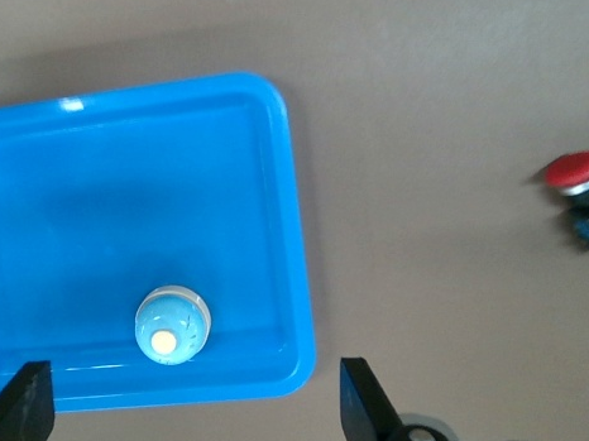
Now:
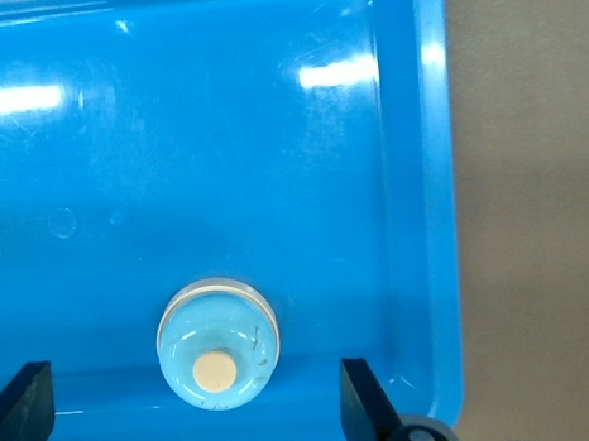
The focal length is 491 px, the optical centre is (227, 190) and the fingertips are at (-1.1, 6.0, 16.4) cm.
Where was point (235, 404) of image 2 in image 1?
[179, 361]
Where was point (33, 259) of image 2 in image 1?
[62, 274]
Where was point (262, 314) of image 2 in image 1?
[194, 307]
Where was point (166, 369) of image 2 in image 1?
[138, 340]
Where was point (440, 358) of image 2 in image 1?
[300, 333]
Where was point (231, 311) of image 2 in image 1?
[173, 307]
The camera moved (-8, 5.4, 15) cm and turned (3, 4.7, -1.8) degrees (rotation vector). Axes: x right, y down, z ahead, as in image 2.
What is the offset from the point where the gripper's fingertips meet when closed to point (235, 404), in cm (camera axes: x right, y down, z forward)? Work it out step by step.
Same point in image 1: (179, 361)
Lens distortion: small
With the camera's turn undone = (179, 361) rotated by (-3, -4.7, 1.8) degrees = (131, 390)
Shift in x = 131 - 235 = -104 px
Pixels from centre = 131 - 227 = -96 px
Depth = (focal length * move right - pixels from centre * move ahead) / shift = (491 * (-8) - (-96) * 15) / (-104) = (-3928 - (-1440)) / (-104) = -2488 / (-104) = 23.9 cm
Right of the camera = (x - centre x) * depth / focal length = (235 - 227) * 23.9 / 491 = 0.4 cm
Down from the camera = (y - centre y) * depth / focal length = (404 - 190) * 23.9 / 491 = 10.4 cm
Offset = (right, down, depth) - fingertips = (0.4, 10.4, 23.9) - (-1.1, 6.0, 16.4) = (1.5, 4.4, 7.5) cm
Between the fingers? no
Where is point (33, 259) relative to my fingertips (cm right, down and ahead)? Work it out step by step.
Same point in image 1: (62, 274)
Lens distortion: small
With the camera's turn undone = (62, 274) rotated by (-3, -4.7, 1.8) degrees = (11, 298)
Shift in y = 298 - 259 = 39 px
Pixels from centre = 298 - 190 = 108 px
Depth = (focal length * move down - pixels from centre * move ahead) / shift = (491 * 5.4 - 108 * 15) / 39 = (2651.4 - 1620) / 39 = 1031.4 / 39 = 26.4 cm
Right of the camera = (x - centre x) * depth / focal length = (33 - 227) * 26.4 / 491 = -10.4 cm
Down from the camera = (y - centre y) * depth / focal length = (259 - 190) * 26.4 / 491 = 3.7 cm
Offset = (right, down, depth) - fingertips = (-10.4, 3.7, 26.4) - (-1.1, 6.0, 16.4) = (-9.3, -2.3, 10.0) cm
Between the fingers? no
